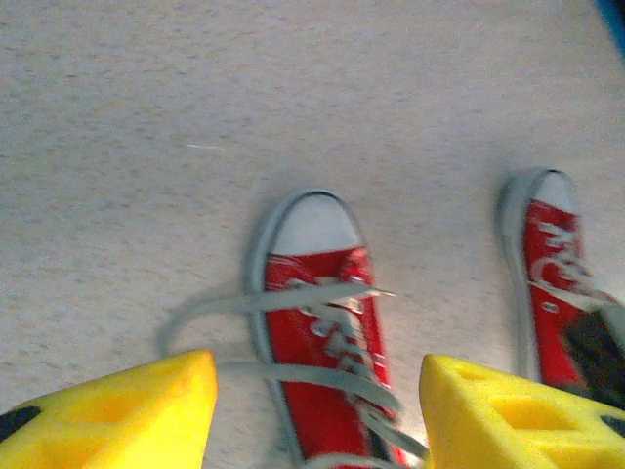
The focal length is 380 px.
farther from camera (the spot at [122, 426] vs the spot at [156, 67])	spot at [156, 67]
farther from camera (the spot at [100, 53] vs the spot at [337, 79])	spot at [337, 79]
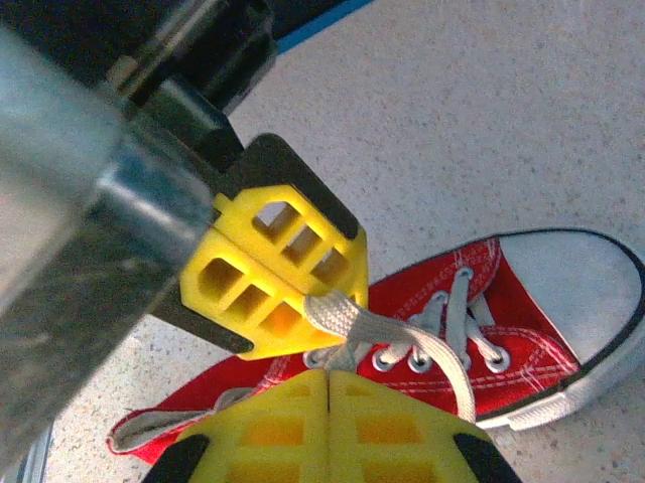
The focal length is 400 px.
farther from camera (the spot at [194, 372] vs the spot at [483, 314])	spot at [194, 372]
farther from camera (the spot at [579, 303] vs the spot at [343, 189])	spot at [343, 189]
